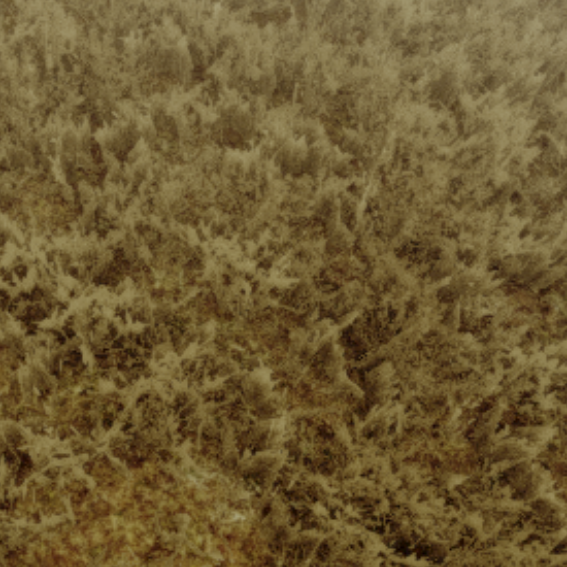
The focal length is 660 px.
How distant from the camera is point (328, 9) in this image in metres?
5.46

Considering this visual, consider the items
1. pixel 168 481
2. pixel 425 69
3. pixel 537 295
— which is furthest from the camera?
pixel 425 69

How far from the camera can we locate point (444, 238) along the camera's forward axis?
4072 millimetres

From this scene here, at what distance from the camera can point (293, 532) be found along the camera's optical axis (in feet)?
9.98

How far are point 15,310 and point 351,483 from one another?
1983mm

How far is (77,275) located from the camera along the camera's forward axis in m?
3.53

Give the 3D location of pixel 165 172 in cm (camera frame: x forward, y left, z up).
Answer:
(401, 74, 68)

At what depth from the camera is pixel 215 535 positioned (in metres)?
3.18

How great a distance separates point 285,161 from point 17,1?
1.93 metres

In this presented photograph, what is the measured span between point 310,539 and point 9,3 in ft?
13.6

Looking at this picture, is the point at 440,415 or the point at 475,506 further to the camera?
the point at 440,415

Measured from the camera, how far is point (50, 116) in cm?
364

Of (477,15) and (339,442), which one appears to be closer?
(339,442)

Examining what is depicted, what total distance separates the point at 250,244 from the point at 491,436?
1682 mm

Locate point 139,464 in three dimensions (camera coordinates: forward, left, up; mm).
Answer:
(3246, 738, -914)

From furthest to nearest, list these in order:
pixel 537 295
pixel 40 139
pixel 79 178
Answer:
1. pixel 537 295
2. pixel 79 178
3. pixel 40 139

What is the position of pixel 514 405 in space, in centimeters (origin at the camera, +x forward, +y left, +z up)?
(392, -131, -71)

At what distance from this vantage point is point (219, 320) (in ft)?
12.4

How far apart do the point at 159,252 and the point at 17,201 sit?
2.97 feet

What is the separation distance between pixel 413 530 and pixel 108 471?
5.08ft

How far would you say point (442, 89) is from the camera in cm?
516

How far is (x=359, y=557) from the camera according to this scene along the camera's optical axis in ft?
9.64
